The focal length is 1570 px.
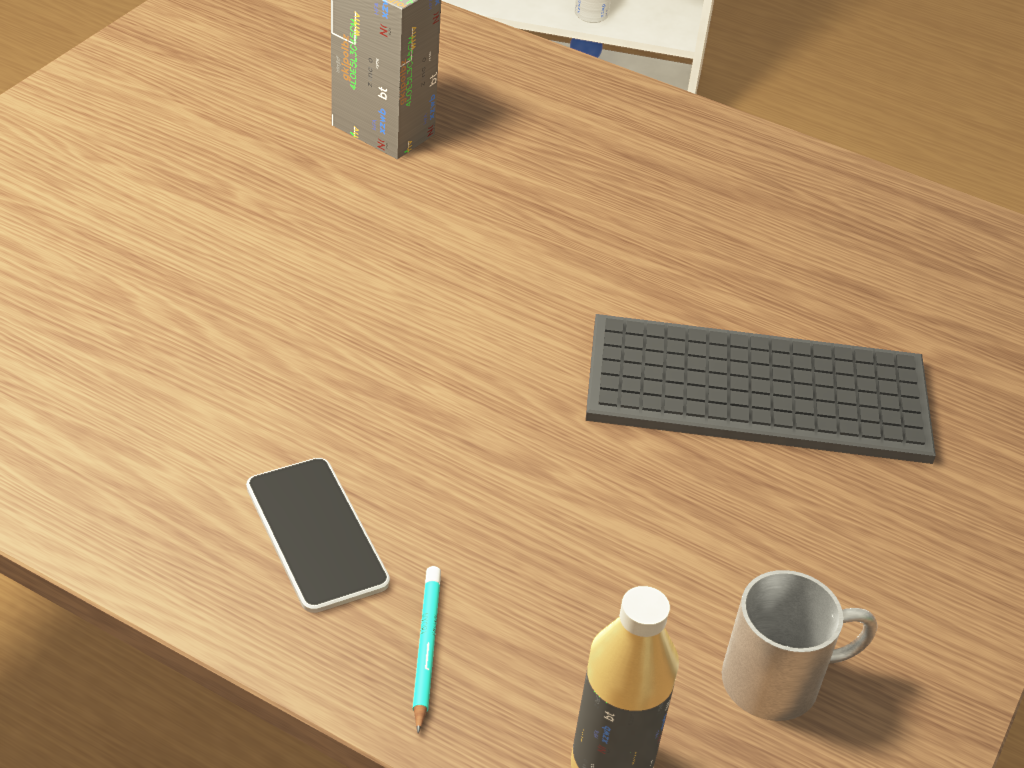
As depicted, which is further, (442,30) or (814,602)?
(442,30)

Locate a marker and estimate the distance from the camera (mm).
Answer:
[426,645], 1159 mm

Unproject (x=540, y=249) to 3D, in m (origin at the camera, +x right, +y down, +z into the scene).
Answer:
(0.028, -0.131, 1.523)

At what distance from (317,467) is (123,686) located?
2.994 ft

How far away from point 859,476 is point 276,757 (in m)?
0.978

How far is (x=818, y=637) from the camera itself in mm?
1160

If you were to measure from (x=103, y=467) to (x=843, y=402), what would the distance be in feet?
2.077

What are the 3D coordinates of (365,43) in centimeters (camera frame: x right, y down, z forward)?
(-14.4, -33.6, 154.6)

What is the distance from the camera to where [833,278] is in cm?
152.5

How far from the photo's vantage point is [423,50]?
1554 mm

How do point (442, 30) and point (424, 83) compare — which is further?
point (442, 30)

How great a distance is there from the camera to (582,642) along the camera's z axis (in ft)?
3.891

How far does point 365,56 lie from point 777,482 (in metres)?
0.598

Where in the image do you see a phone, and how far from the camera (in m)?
[317, 535], 1.231 m

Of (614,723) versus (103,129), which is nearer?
(614,723)

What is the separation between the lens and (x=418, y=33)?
1532mm

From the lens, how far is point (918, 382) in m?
1.405

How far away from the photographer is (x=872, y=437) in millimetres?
1348

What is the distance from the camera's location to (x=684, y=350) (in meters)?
1.408
